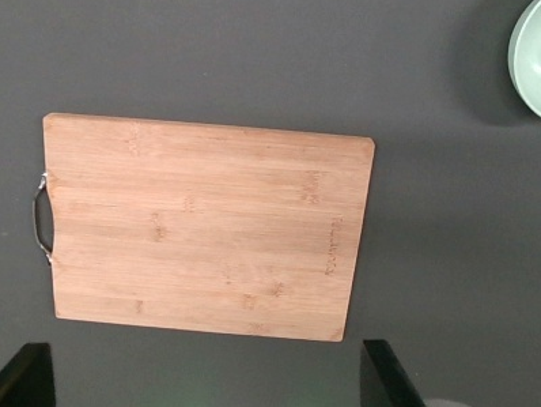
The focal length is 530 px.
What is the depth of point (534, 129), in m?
0.522
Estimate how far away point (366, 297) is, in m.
0.591
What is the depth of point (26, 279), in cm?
59.9
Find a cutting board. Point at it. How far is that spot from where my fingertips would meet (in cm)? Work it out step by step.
Where the fingertips would meet: pixel (208, 375), depth ≈ 16.4 cm
Cutting board: pixel (197, 228), depth ≈ 55.7 cm
Forward = object depth − fingertip depth = 55.7 − 16.4 = 39.3 cm
Right of the fingertips ≈ -3.6 cm
Down from the fingertips ≈ -0.7 cm
Total distance = √(forward² + right² + down²) = √(39.3² + (-3.6)² + (-0.7)²) = 39.5 cm
